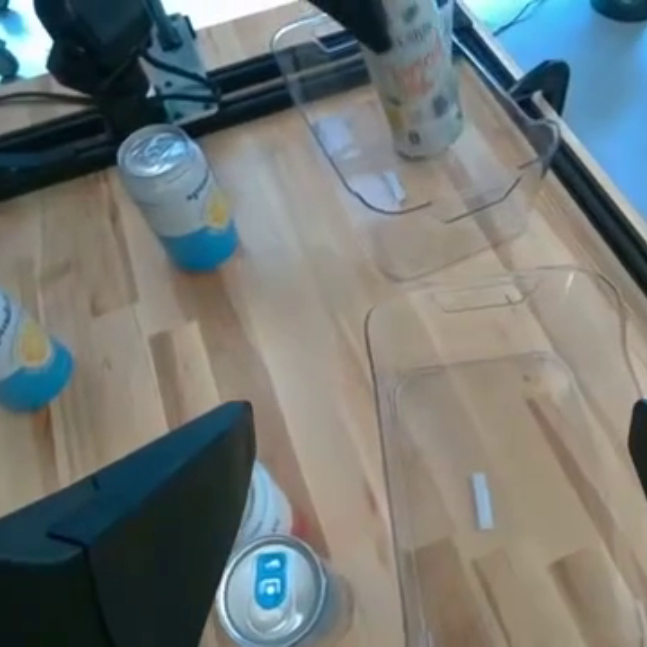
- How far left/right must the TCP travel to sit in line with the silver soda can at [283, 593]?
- Estimate: 2.6 in left.
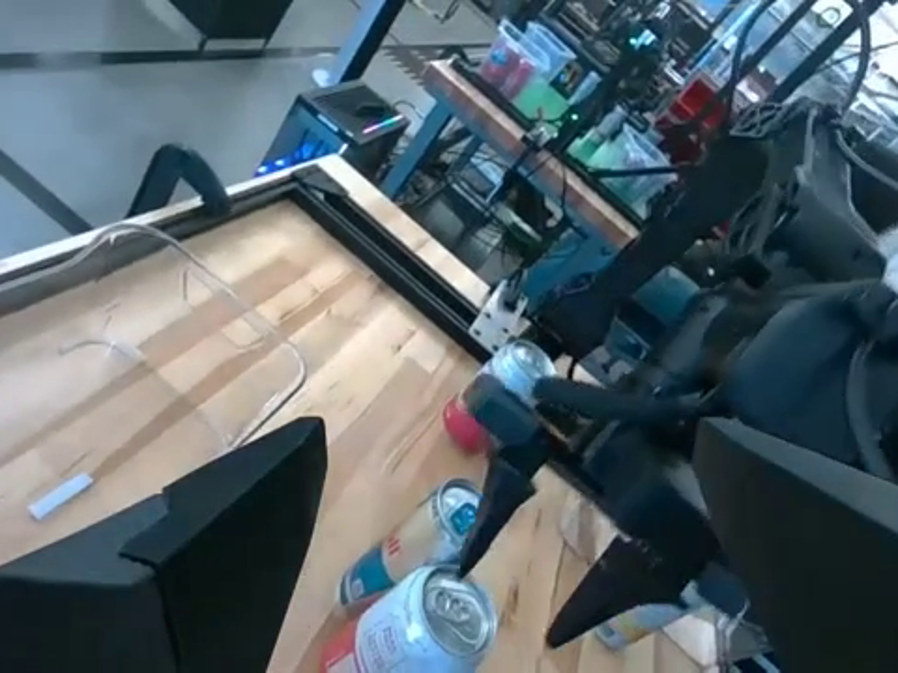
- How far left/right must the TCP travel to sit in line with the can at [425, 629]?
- Estimate: 1.3 in left.
